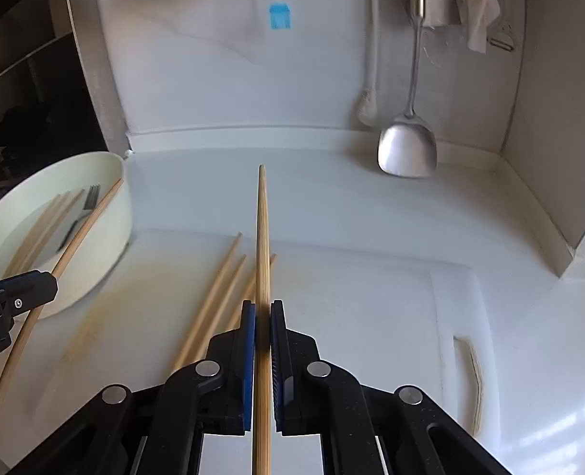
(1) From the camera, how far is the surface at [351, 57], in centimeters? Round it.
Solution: Around 40 cm.
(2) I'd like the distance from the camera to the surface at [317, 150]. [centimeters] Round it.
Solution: Around 49 cm.
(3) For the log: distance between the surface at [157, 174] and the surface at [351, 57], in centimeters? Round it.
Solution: Around 37 cm.
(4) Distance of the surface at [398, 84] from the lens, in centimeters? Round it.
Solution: Around 41 cm.
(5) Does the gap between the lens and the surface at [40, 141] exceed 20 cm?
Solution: Yep.
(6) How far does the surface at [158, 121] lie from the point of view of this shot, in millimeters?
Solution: Around 500 mm.
